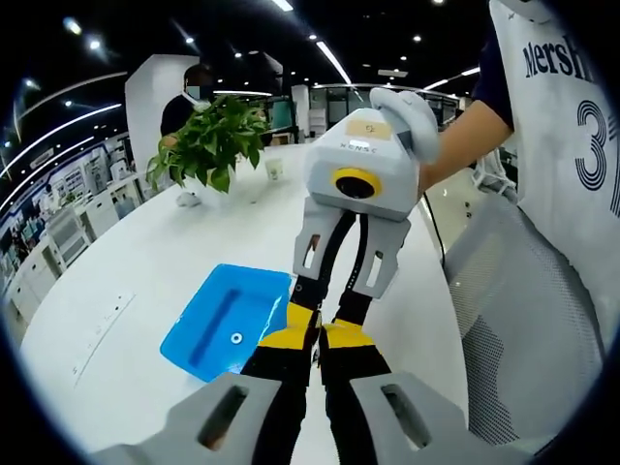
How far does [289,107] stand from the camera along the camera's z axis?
1.523 m

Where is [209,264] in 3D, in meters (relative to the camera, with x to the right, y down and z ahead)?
(-0.209, 0.063, 0.370)

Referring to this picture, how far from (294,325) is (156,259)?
1.463 feet

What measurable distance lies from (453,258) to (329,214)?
29.2cm

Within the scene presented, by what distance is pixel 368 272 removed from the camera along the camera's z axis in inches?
5.55

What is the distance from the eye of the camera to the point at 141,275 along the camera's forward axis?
0.339m

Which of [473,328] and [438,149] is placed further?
[473,328]

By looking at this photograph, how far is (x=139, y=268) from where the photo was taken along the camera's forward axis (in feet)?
1.173

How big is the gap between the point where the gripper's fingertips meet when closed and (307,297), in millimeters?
34

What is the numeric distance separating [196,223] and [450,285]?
0.648 metres

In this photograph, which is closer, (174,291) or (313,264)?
(313,264)

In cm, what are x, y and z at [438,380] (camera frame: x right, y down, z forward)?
(14.5, 17.0, 15.8)

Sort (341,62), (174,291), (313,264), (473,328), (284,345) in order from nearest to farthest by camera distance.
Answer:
(284,345), (313,264), (473,328), (174,291), (341,62)

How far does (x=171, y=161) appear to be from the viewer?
0.459m

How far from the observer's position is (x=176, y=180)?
0.522 m

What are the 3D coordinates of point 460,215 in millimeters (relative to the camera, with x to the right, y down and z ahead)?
(1706, -211, 1932)

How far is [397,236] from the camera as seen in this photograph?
0.471 ft

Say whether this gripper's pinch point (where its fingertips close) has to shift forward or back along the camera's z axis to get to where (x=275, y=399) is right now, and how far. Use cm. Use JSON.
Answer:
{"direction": "back", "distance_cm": 6.9}

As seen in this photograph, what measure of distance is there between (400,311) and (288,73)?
212.2cm

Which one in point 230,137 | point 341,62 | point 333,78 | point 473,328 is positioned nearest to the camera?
point 473,328

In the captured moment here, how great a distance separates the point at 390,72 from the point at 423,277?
6.072 meters

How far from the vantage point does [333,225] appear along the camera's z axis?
0.157 metres

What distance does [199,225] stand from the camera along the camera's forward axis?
0.515m

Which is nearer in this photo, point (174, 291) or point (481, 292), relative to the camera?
point (481, 292)

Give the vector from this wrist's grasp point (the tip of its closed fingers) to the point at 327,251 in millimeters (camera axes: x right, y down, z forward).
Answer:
(7, -45, 41)

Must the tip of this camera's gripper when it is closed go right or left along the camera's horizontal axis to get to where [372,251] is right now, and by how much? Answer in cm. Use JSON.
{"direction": "right", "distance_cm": 3.9}

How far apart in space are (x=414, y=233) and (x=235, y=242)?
0.394m
